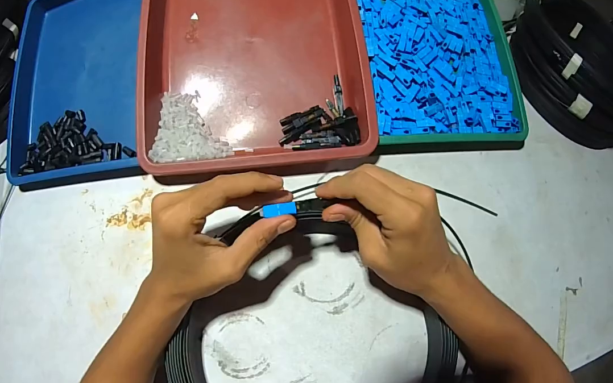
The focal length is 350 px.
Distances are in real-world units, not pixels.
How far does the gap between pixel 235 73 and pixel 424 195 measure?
0.956 feet

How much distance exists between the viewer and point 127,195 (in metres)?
0.379

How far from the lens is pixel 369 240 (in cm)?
26.2

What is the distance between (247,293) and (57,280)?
0.756 feet

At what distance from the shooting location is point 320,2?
1.410ft

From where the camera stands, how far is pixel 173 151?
1.239 feet

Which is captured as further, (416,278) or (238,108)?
(238,108)

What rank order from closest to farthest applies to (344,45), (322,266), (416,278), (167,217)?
(167,217)
(416,278)
(322,266)
(344,45)

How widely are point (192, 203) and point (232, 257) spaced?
51 mm

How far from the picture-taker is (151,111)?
0.375 metres

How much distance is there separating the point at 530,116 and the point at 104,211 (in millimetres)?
616

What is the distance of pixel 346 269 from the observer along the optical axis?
1.145 ft

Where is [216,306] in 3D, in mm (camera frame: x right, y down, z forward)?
(-87, 113, 323)

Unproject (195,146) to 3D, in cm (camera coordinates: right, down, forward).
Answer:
(-12.8, -5.3, 39.0)

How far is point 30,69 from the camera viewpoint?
38.7 cm

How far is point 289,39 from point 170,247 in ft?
1.050

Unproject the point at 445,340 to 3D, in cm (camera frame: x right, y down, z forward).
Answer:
(13.0, 13.3, 28.2)

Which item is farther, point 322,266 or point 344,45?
point 344,45

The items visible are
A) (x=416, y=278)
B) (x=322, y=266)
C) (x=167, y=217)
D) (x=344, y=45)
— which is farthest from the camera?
(x=344, y=45)

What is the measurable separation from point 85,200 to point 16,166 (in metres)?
0.134

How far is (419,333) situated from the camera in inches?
12.45

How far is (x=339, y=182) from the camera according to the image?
25.1 cm
